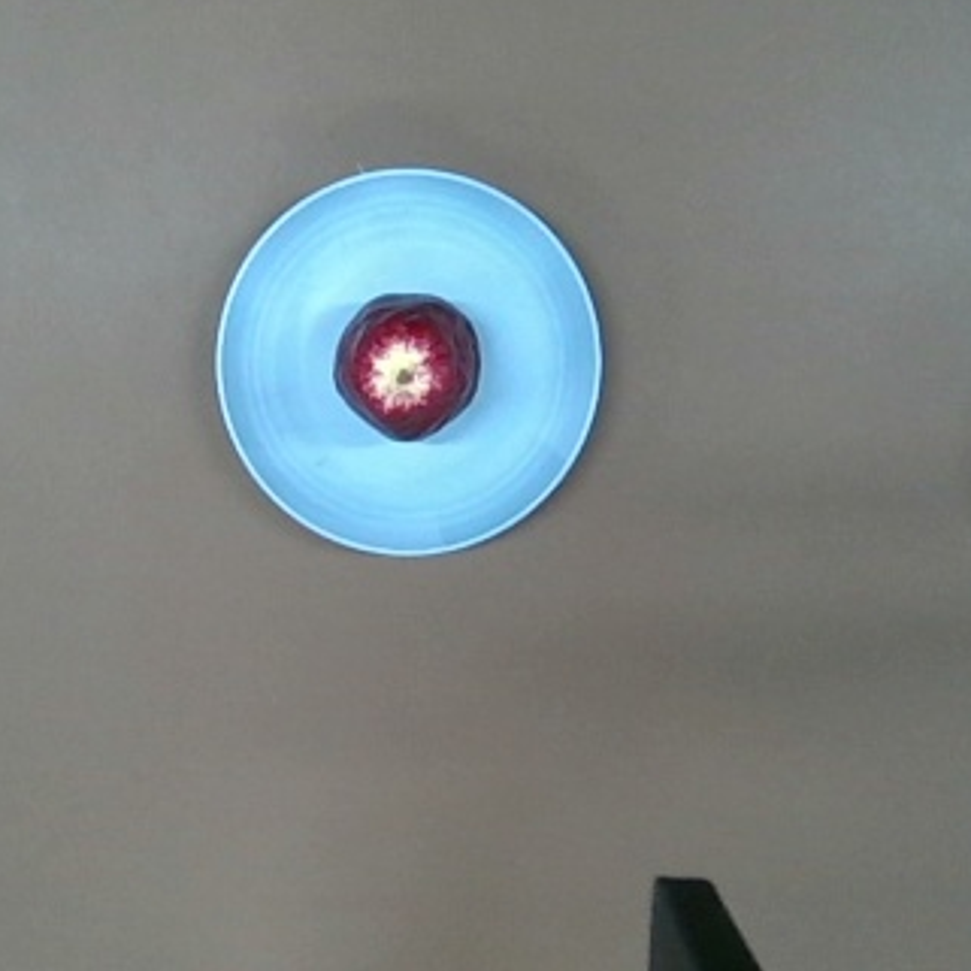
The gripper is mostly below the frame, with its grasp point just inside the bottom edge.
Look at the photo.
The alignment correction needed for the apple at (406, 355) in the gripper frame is 0.9 inches right and 3.8 inches up.
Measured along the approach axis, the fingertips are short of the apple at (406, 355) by 15.5 inches.
